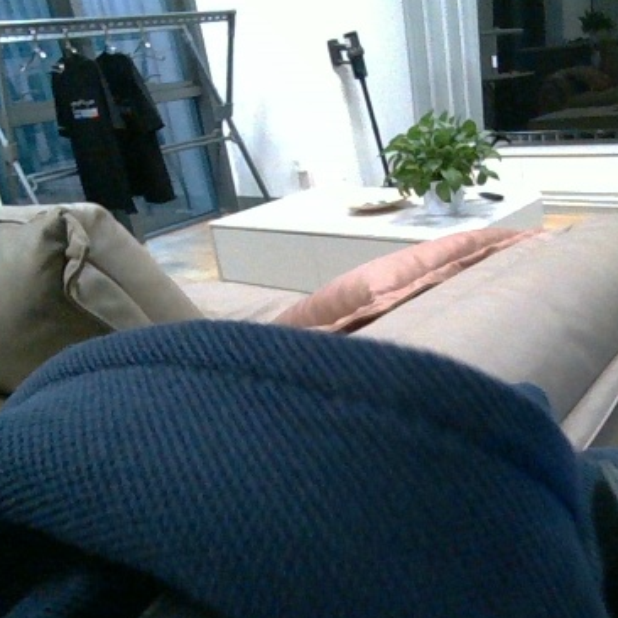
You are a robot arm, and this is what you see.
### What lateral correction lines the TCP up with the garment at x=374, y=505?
left 1.1 centimeters

